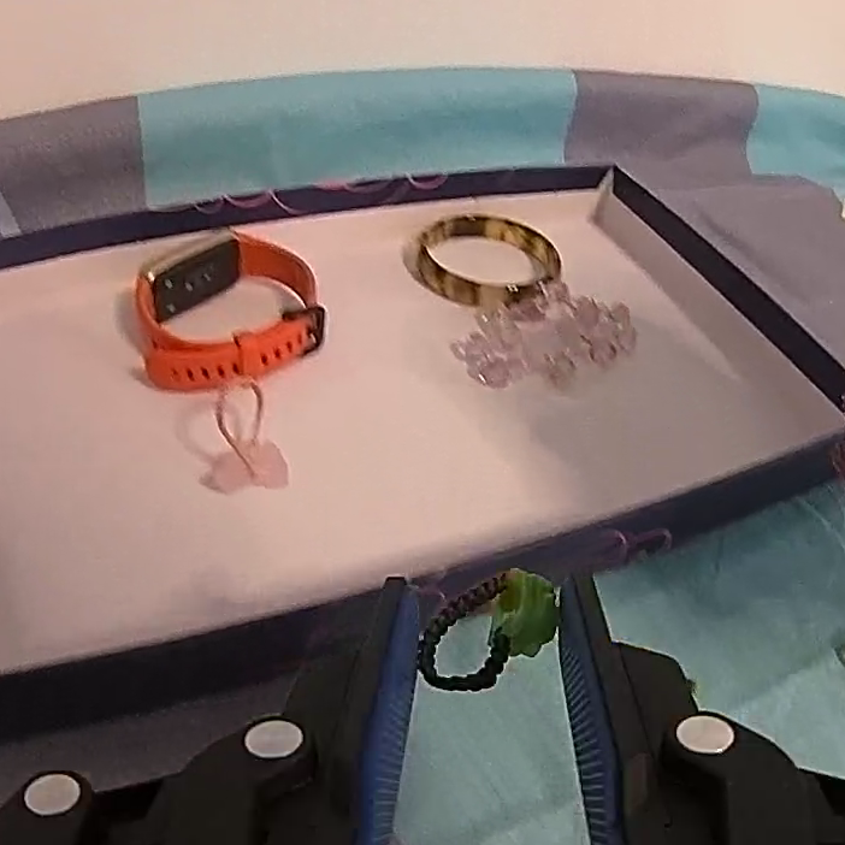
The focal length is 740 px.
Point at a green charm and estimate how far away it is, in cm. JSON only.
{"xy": [526, 609], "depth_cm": 12.3}
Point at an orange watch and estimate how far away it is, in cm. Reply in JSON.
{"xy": [172, 283], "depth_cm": 24.6}
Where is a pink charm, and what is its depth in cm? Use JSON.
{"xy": [252, 462], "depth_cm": 21.4}
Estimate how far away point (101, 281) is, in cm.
25.9
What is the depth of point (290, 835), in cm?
6.6
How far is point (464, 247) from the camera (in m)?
0.32
